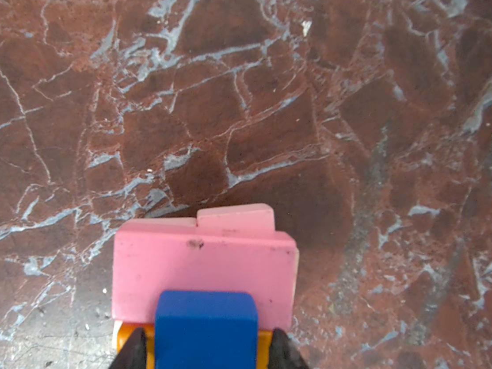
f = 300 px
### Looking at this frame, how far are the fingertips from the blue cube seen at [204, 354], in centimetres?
It's 0.9 cm.

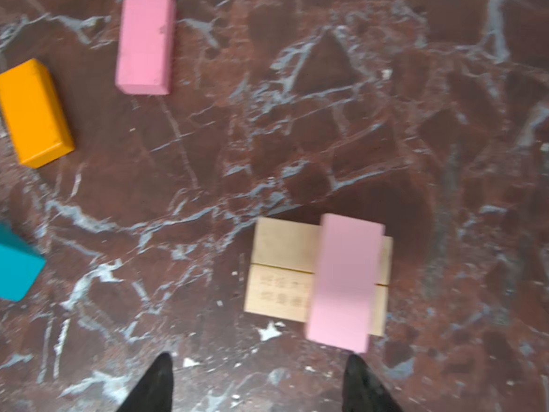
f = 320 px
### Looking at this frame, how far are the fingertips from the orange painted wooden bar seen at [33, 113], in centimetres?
It's 19.2 cm.

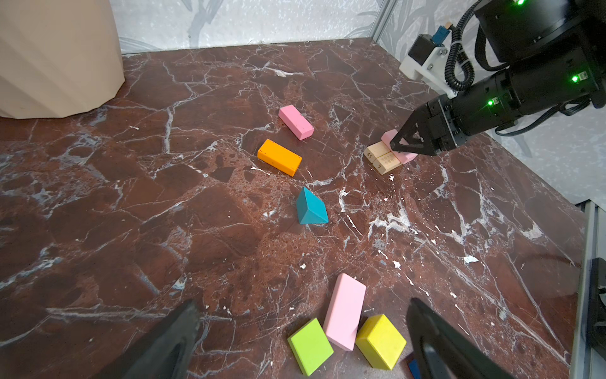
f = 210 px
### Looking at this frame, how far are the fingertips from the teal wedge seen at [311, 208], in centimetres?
It's 15.6 cm.

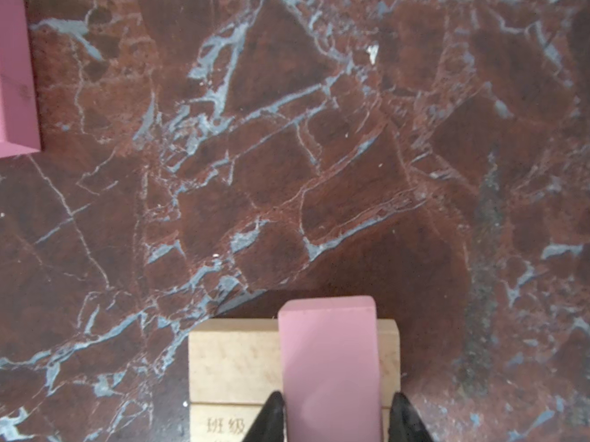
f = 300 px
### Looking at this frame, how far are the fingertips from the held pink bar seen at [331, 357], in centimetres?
It's 1.8 cm.

